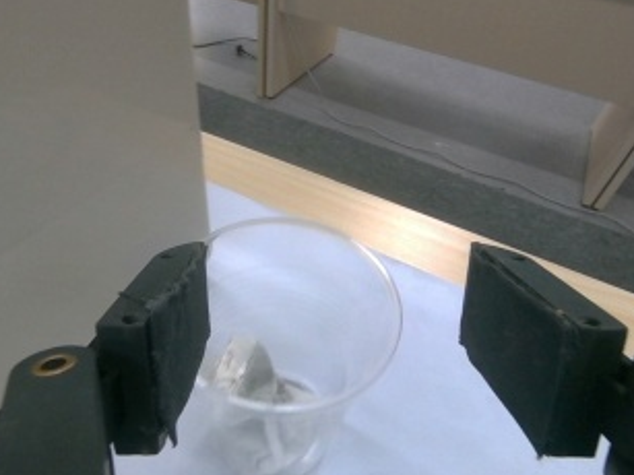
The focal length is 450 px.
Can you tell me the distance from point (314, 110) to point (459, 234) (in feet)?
4.89

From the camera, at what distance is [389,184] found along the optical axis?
1.46 m

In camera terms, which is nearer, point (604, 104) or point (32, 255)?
point (32, 255)

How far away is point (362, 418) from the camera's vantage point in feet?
0.68

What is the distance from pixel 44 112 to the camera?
118mm

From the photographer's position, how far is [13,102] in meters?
0.11

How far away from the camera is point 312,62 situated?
1950 millimetres

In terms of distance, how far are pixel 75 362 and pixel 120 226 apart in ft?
0.37

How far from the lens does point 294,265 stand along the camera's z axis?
0.17 meters

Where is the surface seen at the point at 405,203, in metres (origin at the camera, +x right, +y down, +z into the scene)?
(0.272, -0.105, 1.401)

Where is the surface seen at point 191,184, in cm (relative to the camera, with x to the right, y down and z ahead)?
(-5.6, -2.3, 19.6)

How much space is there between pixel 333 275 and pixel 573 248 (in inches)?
54.59

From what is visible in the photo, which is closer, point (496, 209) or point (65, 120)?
point (65, 120)

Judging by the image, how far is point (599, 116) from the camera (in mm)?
1811

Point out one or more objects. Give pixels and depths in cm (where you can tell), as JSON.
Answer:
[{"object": "crumpled wrapper", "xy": [257, 378], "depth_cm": 17.8}, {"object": "clear plastic cup", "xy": [312, 335]}]

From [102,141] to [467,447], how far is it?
0.20 m

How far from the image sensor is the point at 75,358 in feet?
0.21

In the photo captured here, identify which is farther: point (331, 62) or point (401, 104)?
point (331, 62)
